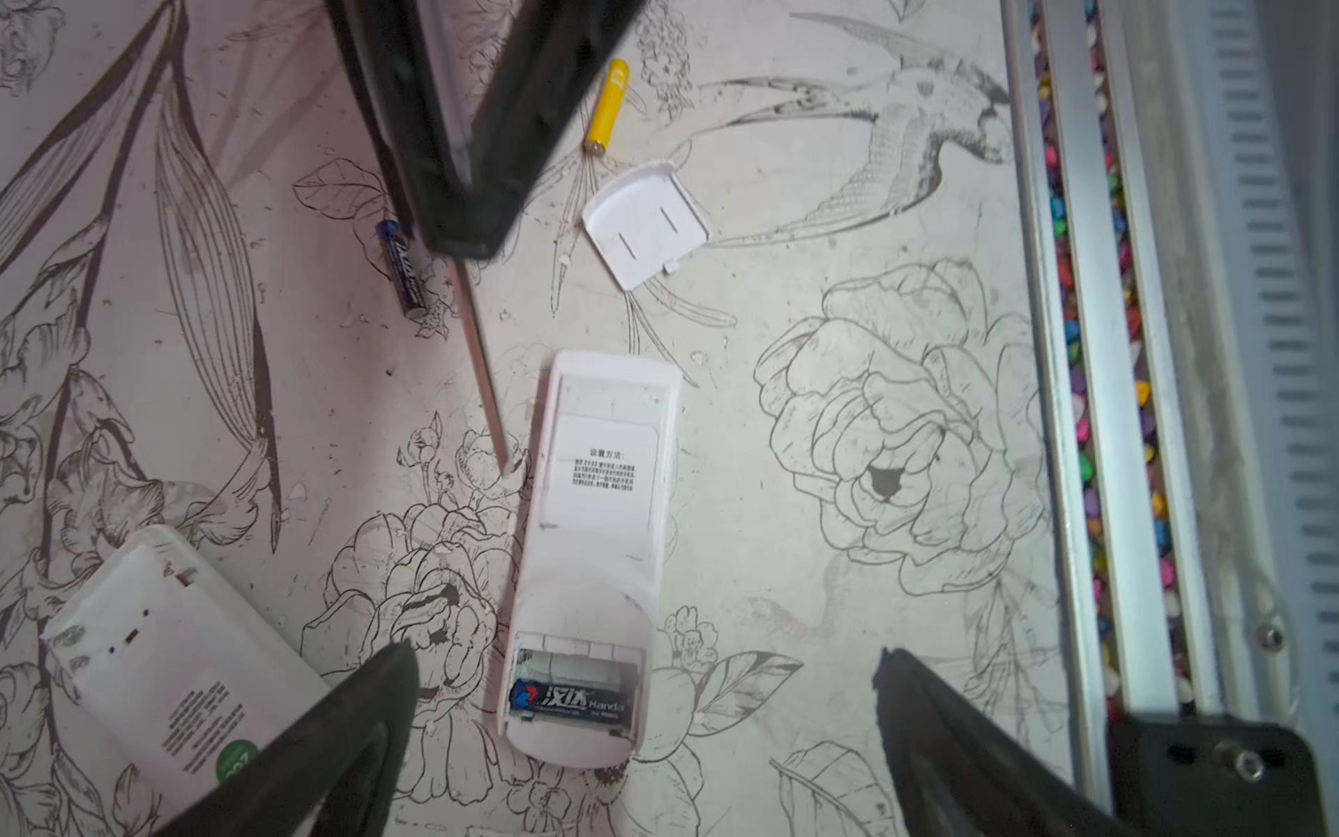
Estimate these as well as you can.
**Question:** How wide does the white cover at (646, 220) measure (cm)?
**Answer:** about 5 cm

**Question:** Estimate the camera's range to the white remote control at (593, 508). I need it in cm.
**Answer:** about 19 cm

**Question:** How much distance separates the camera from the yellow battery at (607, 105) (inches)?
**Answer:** about 9 in

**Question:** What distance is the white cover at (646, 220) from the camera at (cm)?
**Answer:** about 22 cm

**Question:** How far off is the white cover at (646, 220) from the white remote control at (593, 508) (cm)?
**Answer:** about 13 cm

